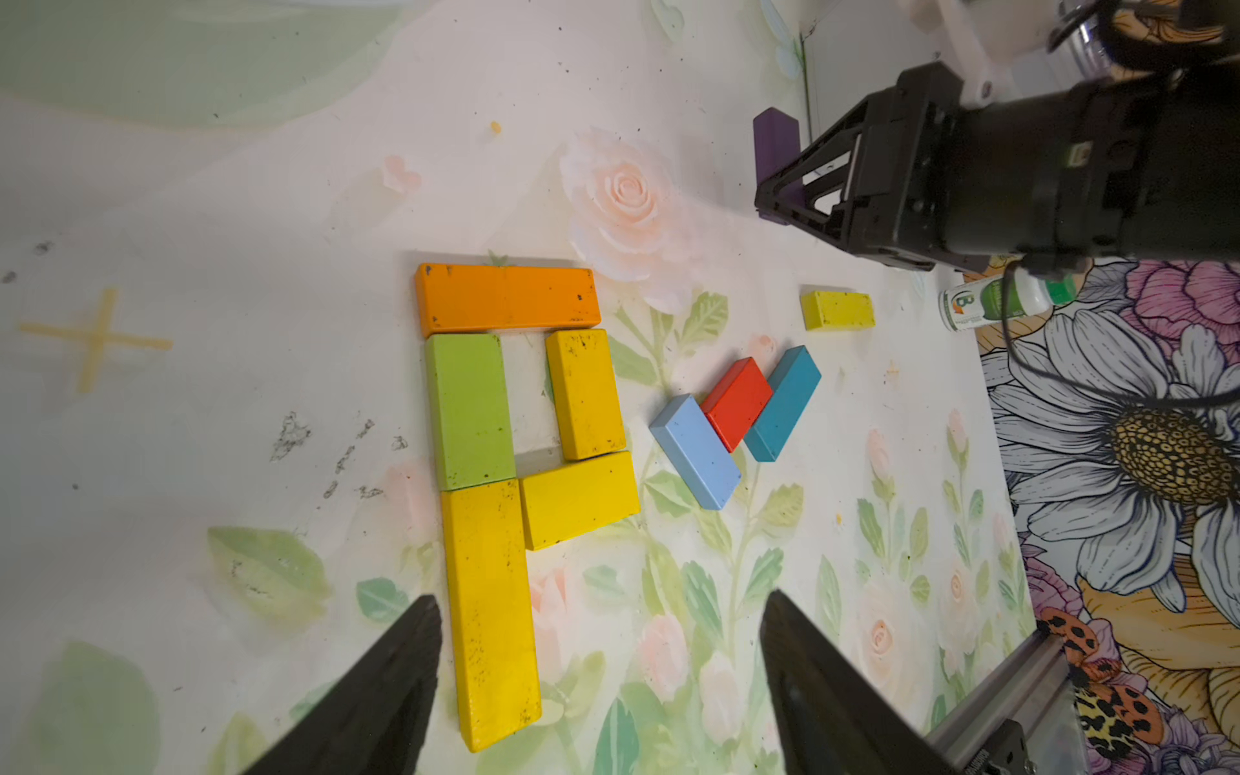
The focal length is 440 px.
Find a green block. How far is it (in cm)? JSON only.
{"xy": [470, 411], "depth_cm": 18.2}
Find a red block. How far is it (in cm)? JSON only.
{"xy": [737, 402], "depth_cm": 27.4}
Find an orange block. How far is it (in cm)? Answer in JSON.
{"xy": [507, 298], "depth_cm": 20.1}
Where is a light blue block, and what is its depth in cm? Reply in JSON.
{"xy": [695, 451], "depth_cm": 24.7}
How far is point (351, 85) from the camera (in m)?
0.19
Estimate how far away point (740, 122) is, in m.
0.36
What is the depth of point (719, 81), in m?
0.35
